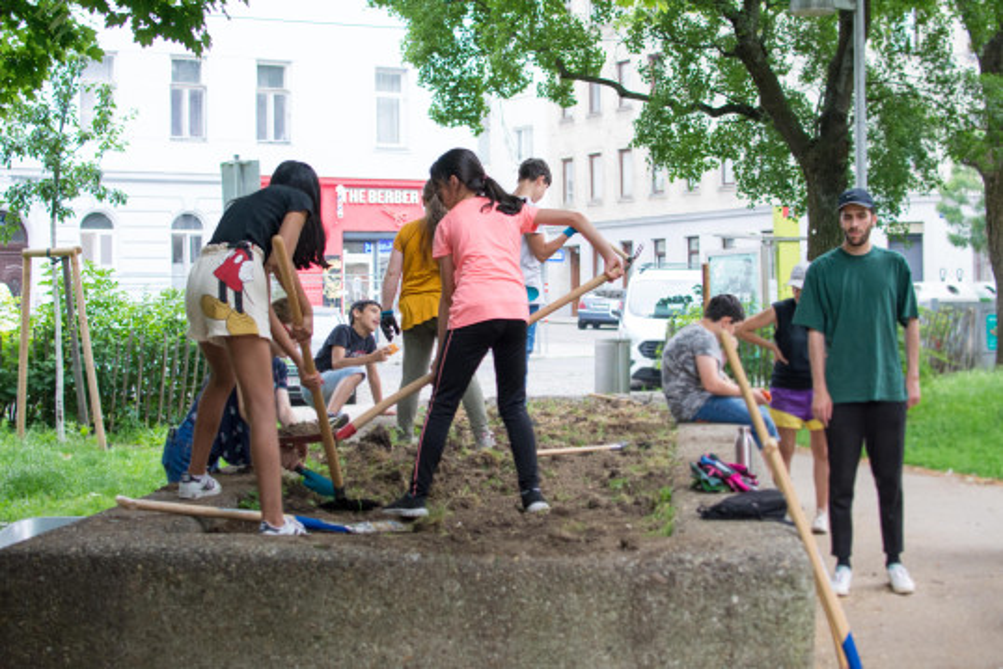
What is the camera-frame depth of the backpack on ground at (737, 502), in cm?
449.6
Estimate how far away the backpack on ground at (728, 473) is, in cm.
534.4
